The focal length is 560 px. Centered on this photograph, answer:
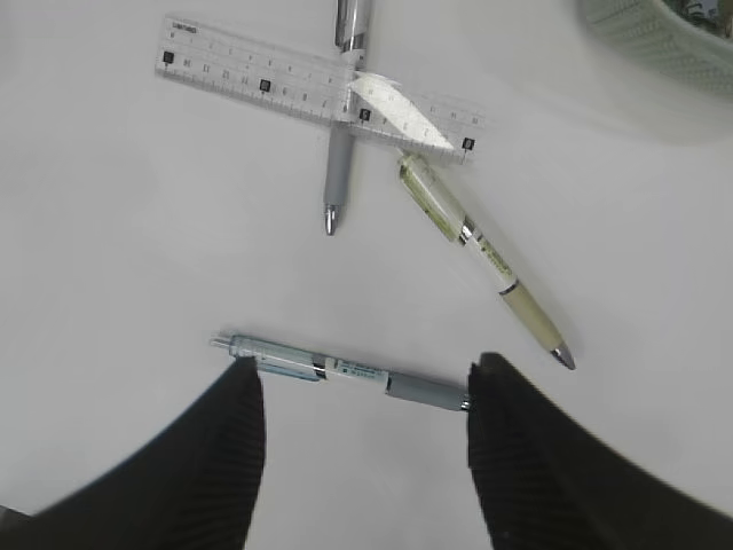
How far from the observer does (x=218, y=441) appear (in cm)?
8.6

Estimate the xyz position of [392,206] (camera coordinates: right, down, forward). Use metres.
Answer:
(0.012, -0.023, 0.280)

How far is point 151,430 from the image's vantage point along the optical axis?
31.0 cm

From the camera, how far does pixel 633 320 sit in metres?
0.285

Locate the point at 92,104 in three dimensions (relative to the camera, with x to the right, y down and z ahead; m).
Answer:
(-0.136, -0.073, 0.278)

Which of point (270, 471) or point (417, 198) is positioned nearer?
point (417, 198)

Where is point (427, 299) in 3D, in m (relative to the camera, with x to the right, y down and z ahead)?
(0.030, 0.024, 0.288)

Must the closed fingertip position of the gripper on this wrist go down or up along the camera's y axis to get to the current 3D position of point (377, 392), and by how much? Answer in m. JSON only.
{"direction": "down", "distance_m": 0.048}

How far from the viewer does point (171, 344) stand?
11.78 inches

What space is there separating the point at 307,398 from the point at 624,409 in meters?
0.166

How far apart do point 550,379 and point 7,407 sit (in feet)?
0.966

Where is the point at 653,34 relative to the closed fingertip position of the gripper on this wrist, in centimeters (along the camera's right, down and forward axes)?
(10.0, -10.1, 7.6)

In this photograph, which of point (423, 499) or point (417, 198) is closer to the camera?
point (417, 198)

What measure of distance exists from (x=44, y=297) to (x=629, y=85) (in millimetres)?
312

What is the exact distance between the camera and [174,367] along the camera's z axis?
11.87 inches

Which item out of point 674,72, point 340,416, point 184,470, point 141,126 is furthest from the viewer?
point 340,416

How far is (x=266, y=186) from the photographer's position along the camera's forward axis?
0.922 ft

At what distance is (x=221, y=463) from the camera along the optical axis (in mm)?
88

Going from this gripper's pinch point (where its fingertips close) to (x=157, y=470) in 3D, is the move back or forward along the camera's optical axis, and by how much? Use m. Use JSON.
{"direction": "back", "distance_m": 0.045}

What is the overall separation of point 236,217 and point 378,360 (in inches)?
4.10

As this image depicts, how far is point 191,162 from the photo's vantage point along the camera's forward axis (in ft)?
0.920

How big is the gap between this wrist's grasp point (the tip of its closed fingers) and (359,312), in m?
0.170

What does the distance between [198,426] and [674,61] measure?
0.218 meters

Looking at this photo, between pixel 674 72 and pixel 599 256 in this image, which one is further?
pixel 599 256

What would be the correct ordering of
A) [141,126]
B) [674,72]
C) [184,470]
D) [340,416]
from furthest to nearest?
[340,416], [141,126], [674,72], [184,470]

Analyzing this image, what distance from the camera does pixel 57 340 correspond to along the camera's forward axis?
302 mm

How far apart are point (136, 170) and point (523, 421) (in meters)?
0.249
